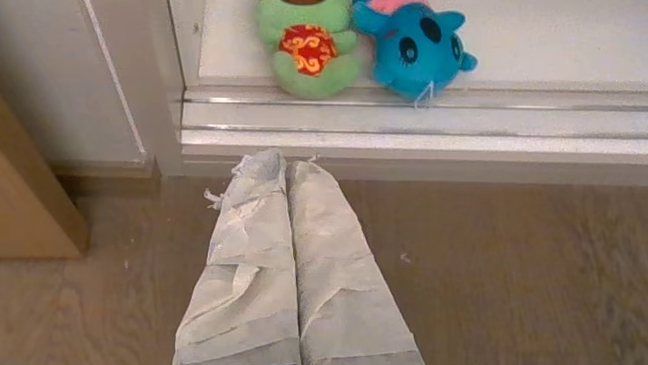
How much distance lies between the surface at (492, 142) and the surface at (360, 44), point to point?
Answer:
Best guess: 203 millimetres.
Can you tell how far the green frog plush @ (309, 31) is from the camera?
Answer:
Looks like 719 millimetres.
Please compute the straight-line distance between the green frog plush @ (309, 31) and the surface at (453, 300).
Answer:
Straight line: 366 millimetres.
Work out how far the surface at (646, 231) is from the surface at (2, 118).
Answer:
Looks like 759 millimetres.
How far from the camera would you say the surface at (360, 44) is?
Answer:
That's 784 millimetres.
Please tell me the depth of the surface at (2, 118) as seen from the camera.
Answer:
The camera is 450 millimetres from the surface at (2, 118).
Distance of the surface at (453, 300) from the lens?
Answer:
739 millimetres or so.
